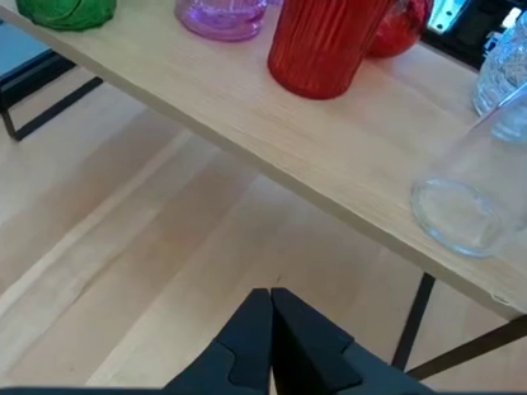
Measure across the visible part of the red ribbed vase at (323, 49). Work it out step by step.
Actual span ≈ 5.9 cm
Edge pixels: (271, 49), (367, 49)
Span in the image = 367 - 271 = 96 px
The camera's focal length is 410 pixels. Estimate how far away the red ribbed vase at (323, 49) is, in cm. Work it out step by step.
Distance from the camera = focal length * actual span / span in the image = 410 * 5.9 / 96 = 25.2 cm
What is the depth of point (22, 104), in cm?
41.2
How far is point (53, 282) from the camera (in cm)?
32.3
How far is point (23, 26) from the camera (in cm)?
26.2
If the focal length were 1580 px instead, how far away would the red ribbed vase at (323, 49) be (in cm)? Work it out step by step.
Distance from the camera = focal length * actual span / span in the image = 1580 * 5.9 / 96 = 97.1 cm
